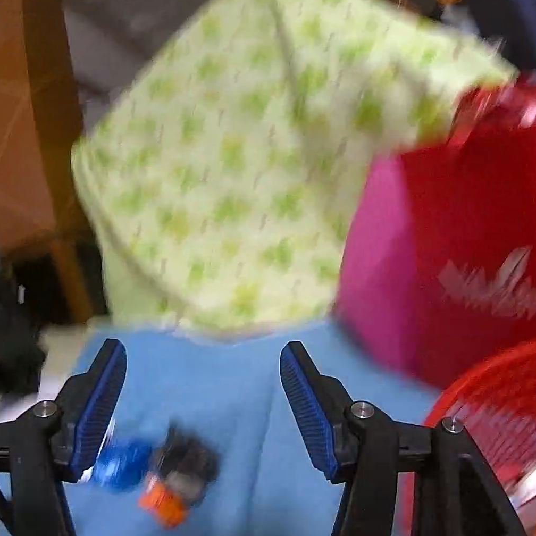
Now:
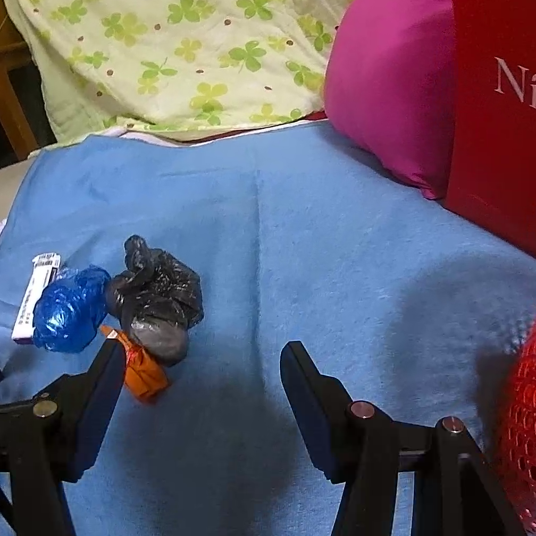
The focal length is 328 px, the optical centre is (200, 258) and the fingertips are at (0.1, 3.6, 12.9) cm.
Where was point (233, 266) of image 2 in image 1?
[245, 447]
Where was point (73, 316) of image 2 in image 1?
[123, 467]
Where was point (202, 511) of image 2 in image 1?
out of view
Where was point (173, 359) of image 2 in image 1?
[192, 502]
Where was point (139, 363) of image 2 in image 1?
[166, 500]
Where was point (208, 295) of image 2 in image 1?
[224, 464]
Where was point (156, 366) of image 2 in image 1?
[179, 504]
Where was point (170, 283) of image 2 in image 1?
[197, 453]
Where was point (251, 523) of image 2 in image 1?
out of view
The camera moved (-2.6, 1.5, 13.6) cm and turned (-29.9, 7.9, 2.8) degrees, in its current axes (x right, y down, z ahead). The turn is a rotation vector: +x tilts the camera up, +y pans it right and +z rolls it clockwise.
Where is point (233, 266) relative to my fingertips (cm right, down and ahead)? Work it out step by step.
In image 1: (245, 447)
Lens distortion: too large to triangulate
Depth ≈ 32.4 cm
Right of the camera = (x - centre x) * depth / focal length = (233 - 200) * 32.4 / 328 = 3.3 cm
Down from the camera = (y - centre y) * depth / focal length = (266 - 258) * 32.4 / 328 = 0.8 cm
Offset = (right, down, depth) - fingertips = (3.3, 0.8, 32.4) - (0.1, 3.6, 12.9) = (3.2, -2.8, 19.5) cm
Between the fingers? no
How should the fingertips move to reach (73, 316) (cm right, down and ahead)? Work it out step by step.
In image 1: (123, 467)
Lens distortion: too large to triangulate
Depth ≈ 28.4 cm
Right of the camera ≈ -11.7 cm
Down from the camera ≈ 5.4 cm
Offset = (right, down, depth) - fingertips = (-11.7, 5.4, 28.4) - (0.1, 3.6, 12.9) = (-11.8, 1.8, 15.5) cm
Between the fingers? no
